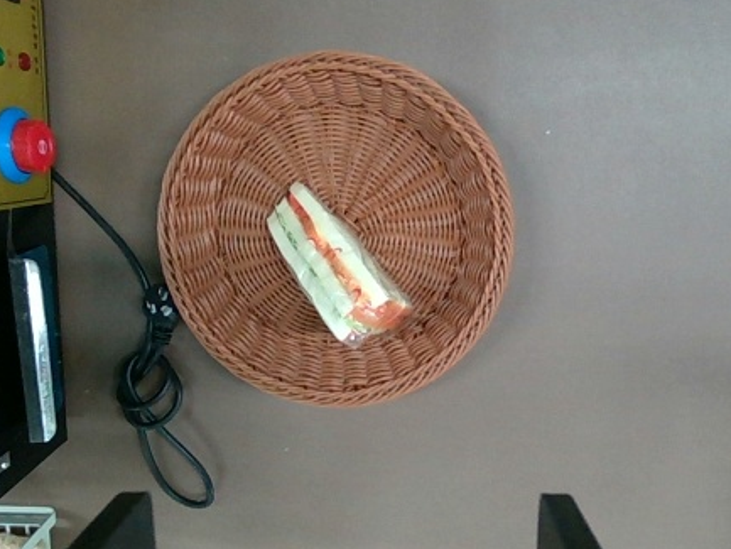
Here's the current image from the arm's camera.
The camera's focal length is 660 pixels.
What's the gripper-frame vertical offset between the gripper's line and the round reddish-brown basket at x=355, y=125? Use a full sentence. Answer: To bring the jaws onto the round reddish-brown basket vertically in the wrist view, the gripper should travel 12.8 centimetres up.
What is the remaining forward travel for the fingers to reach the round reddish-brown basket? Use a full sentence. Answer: The gripper's remaining advance to be level with the round reddish-brown basket is 42.0 centimetres.
